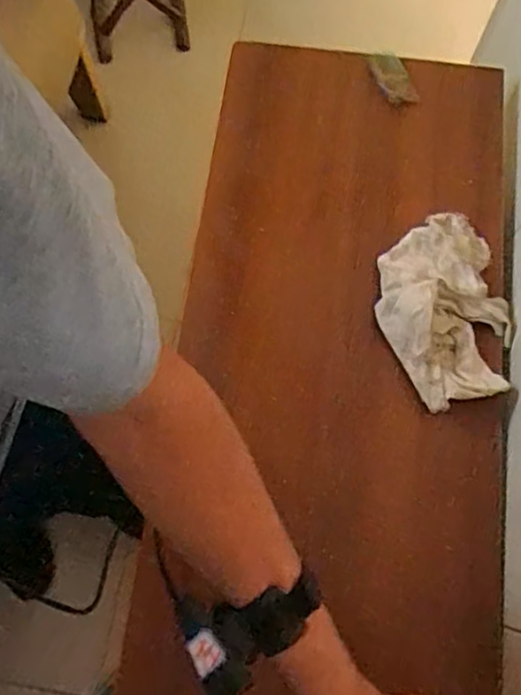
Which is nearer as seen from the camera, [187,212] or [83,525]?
[83,525]

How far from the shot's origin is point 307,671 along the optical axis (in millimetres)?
424

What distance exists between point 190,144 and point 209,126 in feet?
0.254

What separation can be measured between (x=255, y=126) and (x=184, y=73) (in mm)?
929

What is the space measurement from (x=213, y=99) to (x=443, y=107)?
0.991 meters

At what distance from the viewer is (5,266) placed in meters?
0.269

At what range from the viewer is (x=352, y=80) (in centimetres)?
89.1

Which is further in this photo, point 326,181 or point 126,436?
point 326,181

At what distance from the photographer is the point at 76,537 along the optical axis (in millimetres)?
1122

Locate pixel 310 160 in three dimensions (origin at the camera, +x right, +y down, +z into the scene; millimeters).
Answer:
(70, -265, 918)

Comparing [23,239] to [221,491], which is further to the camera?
[221,491]

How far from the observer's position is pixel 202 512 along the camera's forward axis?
1.410 ft

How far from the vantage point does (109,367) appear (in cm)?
35.0

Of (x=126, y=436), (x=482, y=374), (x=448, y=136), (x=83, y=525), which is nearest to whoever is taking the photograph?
(x=126, y=436)

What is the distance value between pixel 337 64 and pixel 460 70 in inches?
6.75

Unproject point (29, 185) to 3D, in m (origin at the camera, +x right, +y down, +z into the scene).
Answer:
(-0.090, -0.064, 0.255)

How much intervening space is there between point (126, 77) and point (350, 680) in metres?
1.691

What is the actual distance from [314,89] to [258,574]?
0.692 m

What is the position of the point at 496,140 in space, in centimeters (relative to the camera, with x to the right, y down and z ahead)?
(32.9, -28.8, 89.6)

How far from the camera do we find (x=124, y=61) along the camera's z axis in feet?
5.746

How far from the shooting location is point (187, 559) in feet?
1.482

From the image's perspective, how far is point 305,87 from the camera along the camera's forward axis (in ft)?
2.962

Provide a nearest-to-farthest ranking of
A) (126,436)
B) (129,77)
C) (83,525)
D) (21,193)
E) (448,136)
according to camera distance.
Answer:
(21,193) < (126,436) < (448,136) < (83,525) < (129,77)
